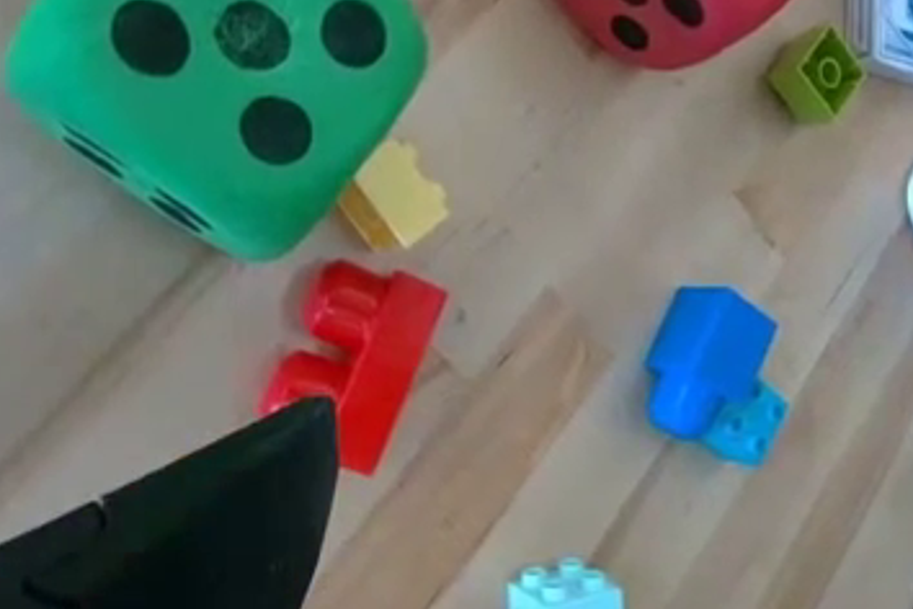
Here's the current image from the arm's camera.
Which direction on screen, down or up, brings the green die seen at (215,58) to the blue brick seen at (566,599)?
down

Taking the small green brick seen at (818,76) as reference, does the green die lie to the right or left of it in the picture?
left

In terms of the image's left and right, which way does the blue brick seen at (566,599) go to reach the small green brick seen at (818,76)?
right

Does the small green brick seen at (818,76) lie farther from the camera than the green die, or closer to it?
farther

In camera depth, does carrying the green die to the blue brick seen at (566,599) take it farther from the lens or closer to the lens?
farther

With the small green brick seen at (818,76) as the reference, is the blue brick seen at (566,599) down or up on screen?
down

